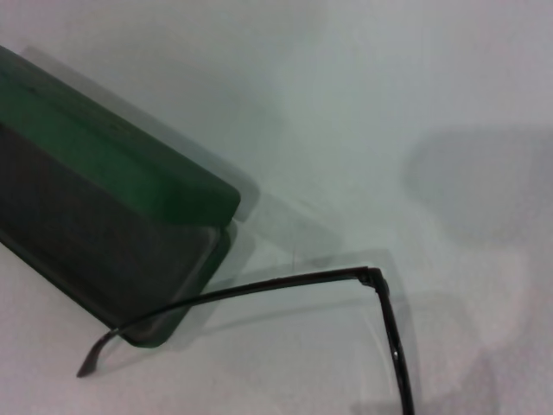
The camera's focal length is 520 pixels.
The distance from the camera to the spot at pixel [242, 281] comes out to 25.9 cm.
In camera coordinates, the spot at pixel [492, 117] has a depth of 26.4 cm.
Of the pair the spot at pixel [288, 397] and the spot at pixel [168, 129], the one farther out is the spot at pixel [168, 129].
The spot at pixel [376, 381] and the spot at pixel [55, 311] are 16.3 cm apart.
